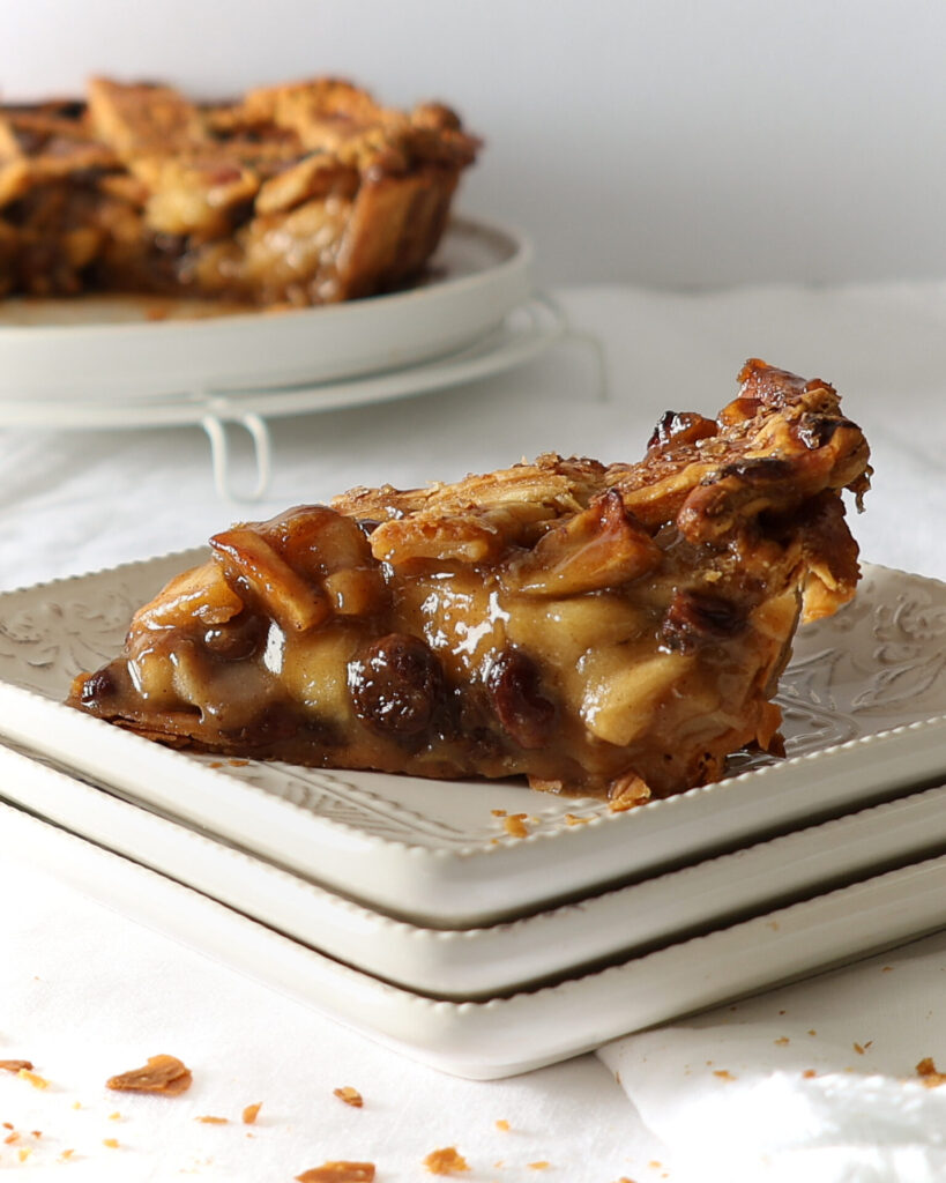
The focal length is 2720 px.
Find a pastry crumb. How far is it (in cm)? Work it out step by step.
Pixel: (154, 1078)
Endpoints: (105, 1084), (190, 1073)
Apparent span = sqrt((190 - 105)^2 + (1084 - 1073)^2) = 86 px
Physical span: about 1.1 cm
Depth = focal length * physical span / apparent span = 2720 * 1.1 / 86 = 34.8 cm
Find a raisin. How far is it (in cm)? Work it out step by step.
Pixel: (396, 685)
Endpoints: (393, 633), (397, 736)
Apparent span = sqrt((397 - 393)^2 + (736 - 633)^2) = 103 px
Physical span: about 1.5 cm
Depth = focal length * physical span / apparent span = 2720 * 1.5 / 103 = 39.6 cm
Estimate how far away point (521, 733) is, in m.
0.386
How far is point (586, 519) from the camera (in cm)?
38.9
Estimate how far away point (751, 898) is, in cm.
36.4
